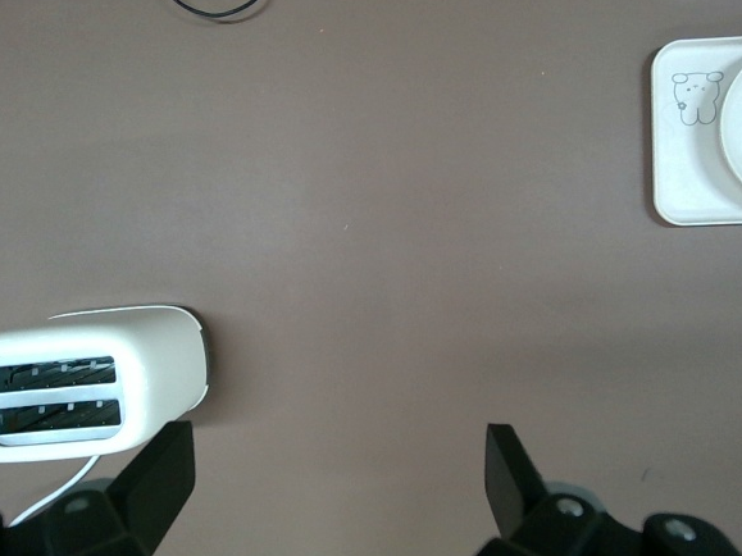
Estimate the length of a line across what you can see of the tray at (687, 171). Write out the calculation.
True span ≈ 22.1 cm
Edge pixels: (713, 39), (713, 223)
Span in pixels = 223 - 39 = 184 px
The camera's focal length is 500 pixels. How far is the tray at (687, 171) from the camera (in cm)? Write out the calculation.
Depth = focal length · true span / span in pixels = 500 · 22.1 / 184 = 60.1 cm
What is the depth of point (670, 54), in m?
0.592
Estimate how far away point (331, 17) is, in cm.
61.2
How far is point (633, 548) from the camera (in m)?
0.098
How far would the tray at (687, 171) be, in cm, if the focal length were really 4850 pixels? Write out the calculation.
Depth = focal length · true span / span in pixels = 4850 · 22.1 / 184 = 582.5 cm
